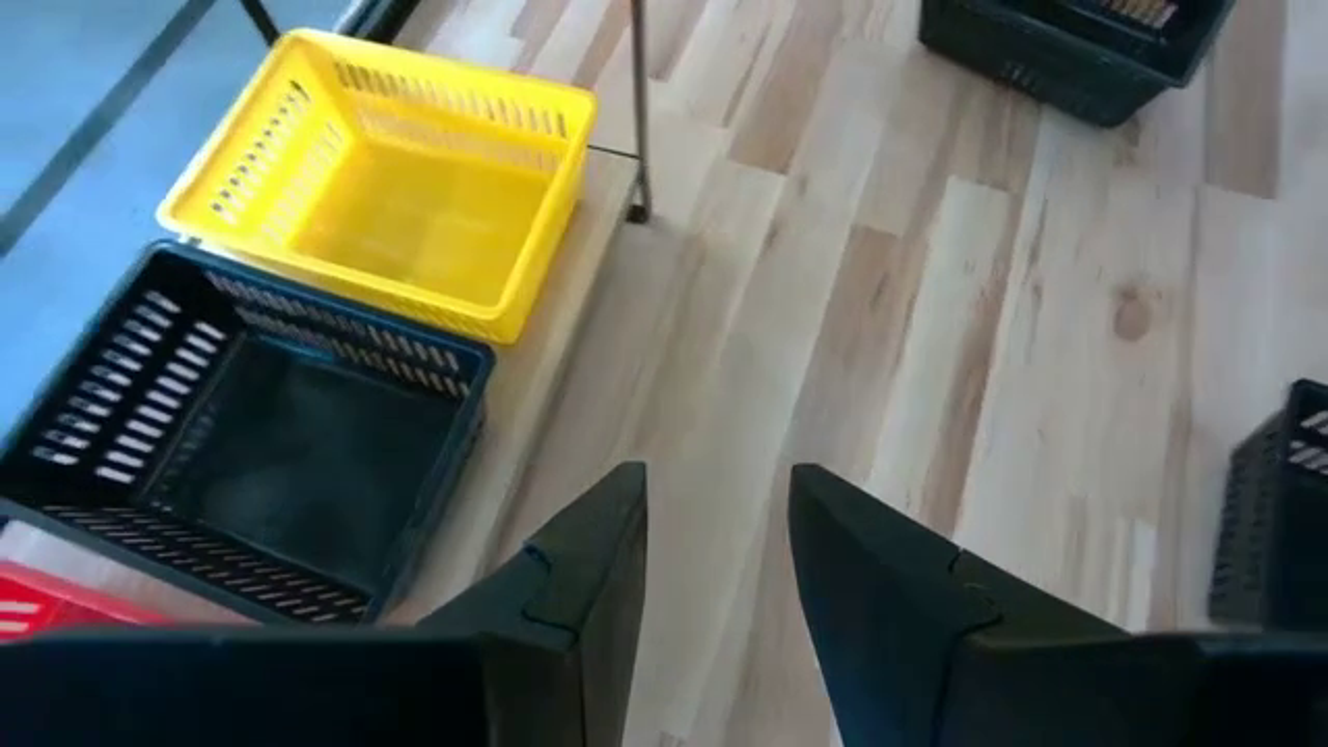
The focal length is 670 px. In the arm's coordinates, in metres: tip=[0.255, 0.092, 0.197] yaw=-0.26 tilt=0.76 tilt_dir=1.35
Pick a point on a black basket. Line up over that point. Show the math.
Black basket: pixel (272, 449)
Going straight down, the gripper lands at: (710, 609)
Error right in the picture: about -0.195 m
Error up in the picture: about 0.065 m
Picture right, in the arm's axes = (cos(yaw), sin(yaw)) = (cos(-0.26), sin(-0.26)) = (0.966, -0.257)
Picture up, in the arm's axes = (-sin(yaw), cos(yaw)) = (0.257, 0.966)
Move = error right * picture right + error up * picture up = -0.195 * (0.966, -0.257) + 0.065 * (0.257, 0.966) = (-0.172, 0.113) m
Target = tip + move = (0.255, 0.092) + (-0.172, 0.113) = (0.083, 0.205) m
Length of the move = sqrt((-0.172)^2 + 0.113^2) = 0.206 m
Lined up already (within 0.02 m)? 0.206 >= 0.02, so no
